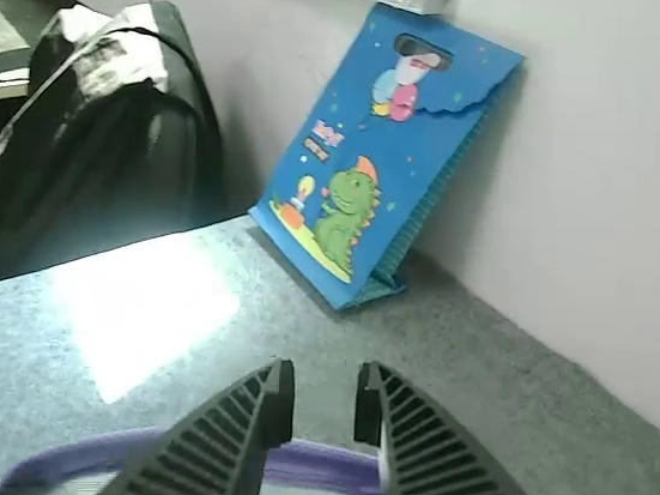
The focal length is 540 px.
Q1. longest dimension the blue gift bag at pixel (387, 151)
A. 26.8 cm B. 13.9 cm
A1. A

Q2. whats closer to the camera the black bag at pixel (89, 127) or the blue gift bag at pixel (387, 151)
A. the black bag B. the blue gift bag
A2. B

